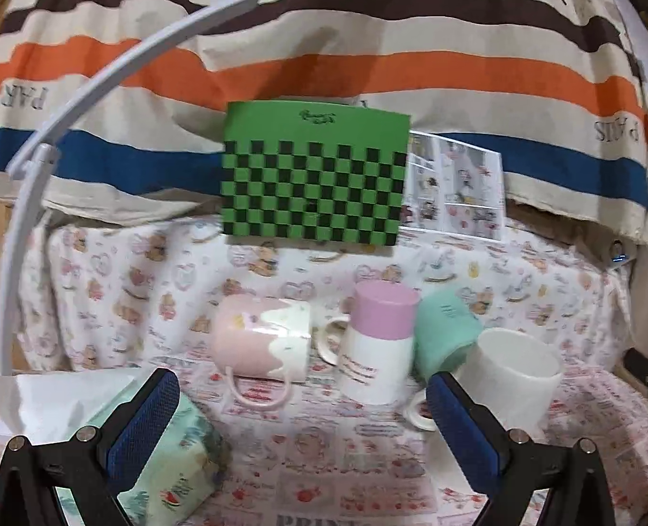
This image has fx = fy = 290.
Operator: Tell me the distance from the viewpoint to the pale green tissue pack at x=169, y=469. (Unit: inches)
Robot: 4.8in
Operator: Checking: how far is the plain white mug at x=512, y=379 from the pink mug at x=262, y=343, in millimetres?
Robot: 200mm
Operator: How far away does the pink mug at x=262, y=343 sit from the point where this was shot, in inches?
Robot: 9.7in
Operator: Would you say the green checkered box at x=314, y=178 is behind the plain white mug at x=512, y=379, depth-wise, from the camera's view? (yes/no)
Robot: yes
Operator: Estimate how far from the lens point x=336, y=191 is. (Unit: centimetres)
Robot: 26.8cm
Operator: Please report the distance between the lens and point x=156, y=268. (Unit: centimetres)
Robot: 30.2cm
